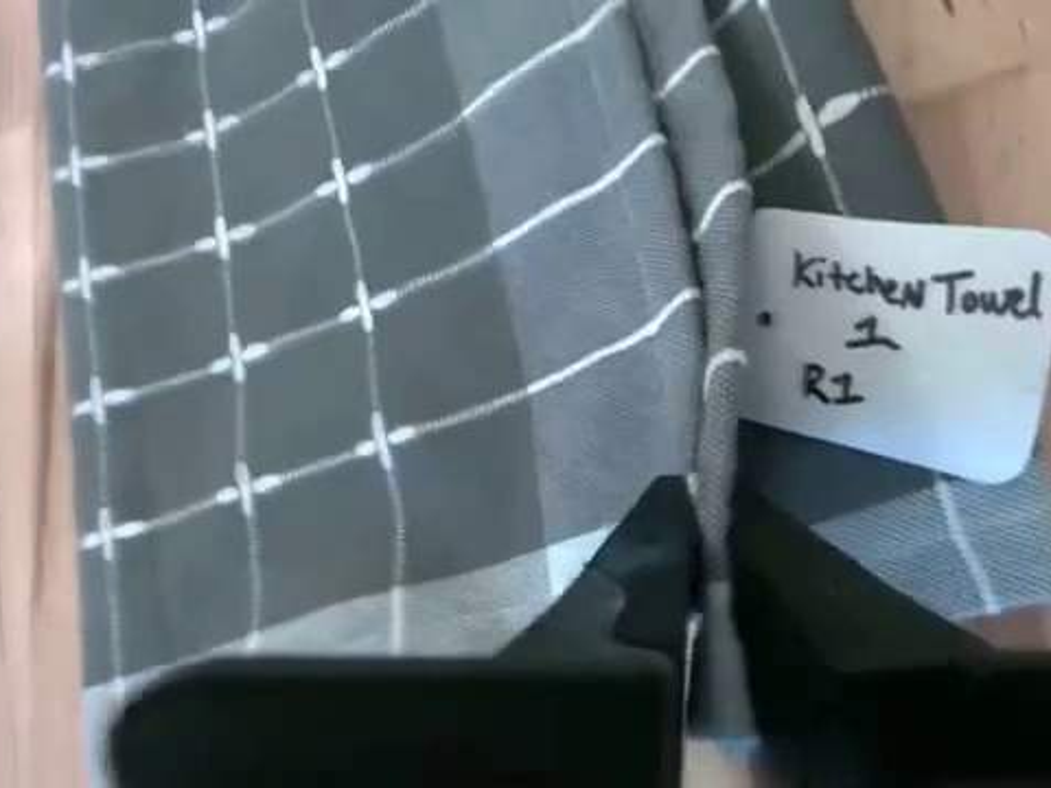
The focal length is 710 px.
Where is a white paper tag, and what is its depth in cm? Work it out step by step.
Pixel: (898, 342)
Edges: (878, 454), (913, 224)
Span in pixels = √((913 - 878)² + (454 - 224)²) = 233 px
Physical span ≈ 3.6 cm
Distance = focal length × physical span / span in pixels = 710 × 3.6 / 233 = 11.0 cm
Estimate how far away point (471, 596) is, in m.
0.136
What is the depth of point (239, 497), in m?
0.154
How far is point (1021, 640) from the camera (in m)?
0.108
